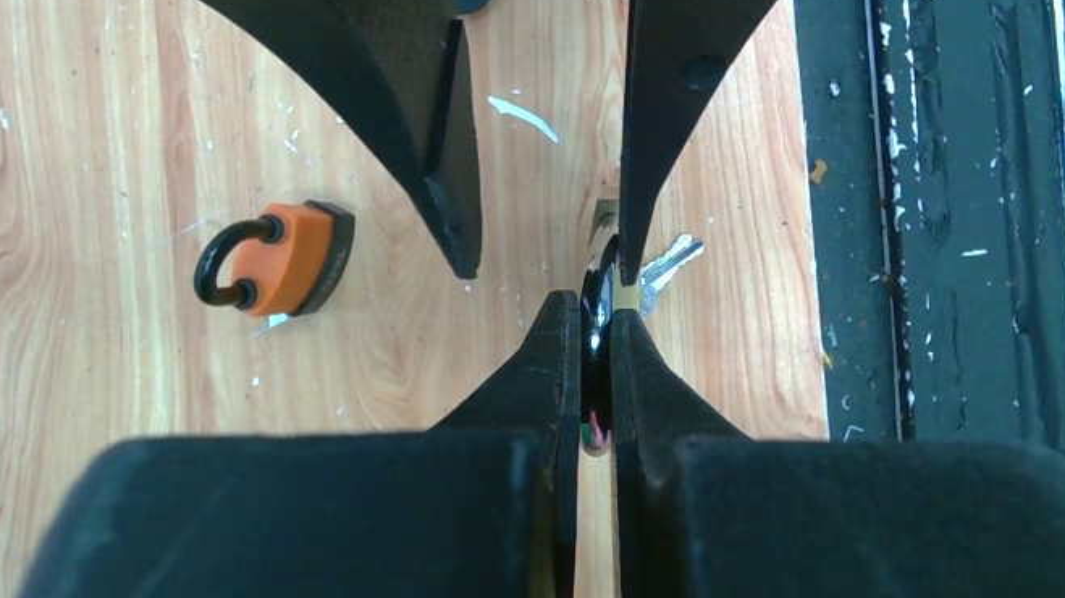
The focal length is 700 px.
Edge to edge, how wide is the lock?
It measures about 0.042 metres.
